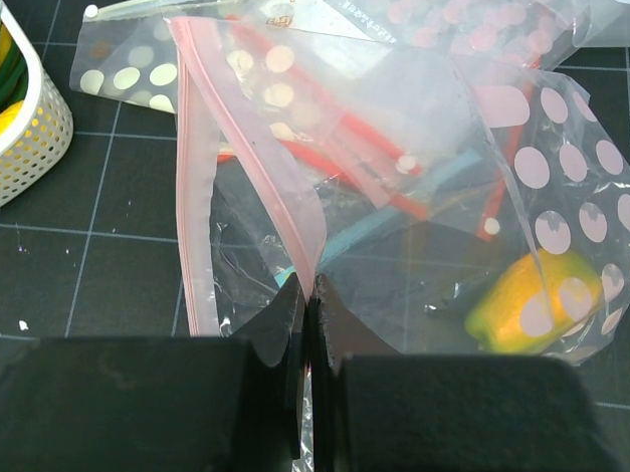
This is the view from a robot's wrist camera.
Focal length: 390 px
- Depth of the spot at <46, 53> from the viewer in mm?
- From the lens, the spot at <46, 53> is about 435 mm away.
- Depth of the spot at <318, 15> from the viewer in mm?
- From the lens, the spot at <318, 15> is about 400 mm away.
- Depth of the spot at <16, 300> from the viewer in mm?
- From the lens, the spot at <16, 300> is about 377 mm away.
